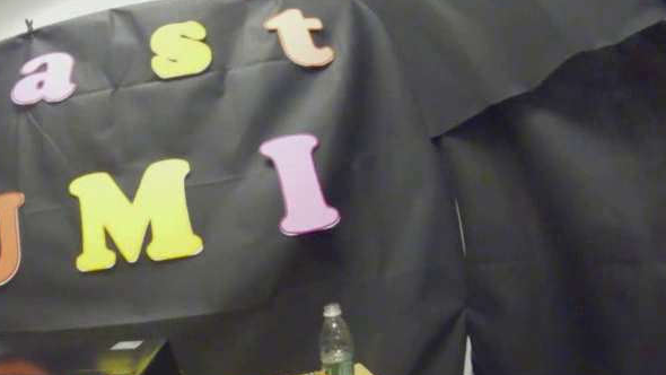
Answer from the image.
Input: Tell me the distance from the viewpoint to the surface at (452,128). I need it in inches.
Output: 39.1 inches.
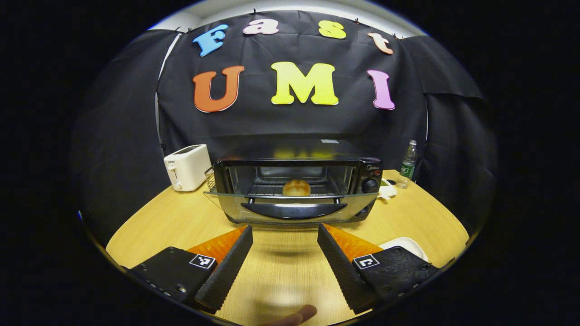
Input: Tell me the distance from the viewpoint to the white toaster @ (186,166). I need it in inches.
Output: 15.7 inches.
